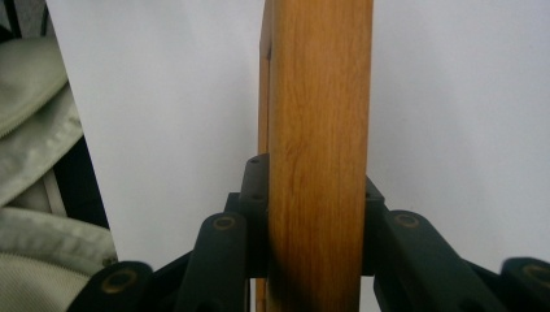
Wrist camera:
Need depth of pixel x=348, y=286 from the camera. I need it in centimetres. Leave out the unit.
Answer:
7.1
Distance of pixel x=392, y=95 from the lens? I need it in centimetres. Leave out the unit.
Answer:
23.7
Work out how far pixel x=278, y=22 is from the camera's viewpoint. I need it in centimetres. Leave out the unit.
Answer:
6.8
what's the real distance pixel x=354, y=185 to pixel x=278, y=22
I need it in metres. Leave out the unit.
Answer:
0.044
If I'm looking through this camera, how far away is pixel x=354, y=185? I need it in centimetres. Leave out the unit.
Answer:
7.0
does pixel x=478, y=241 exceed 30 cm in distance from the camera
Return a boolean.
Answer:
false
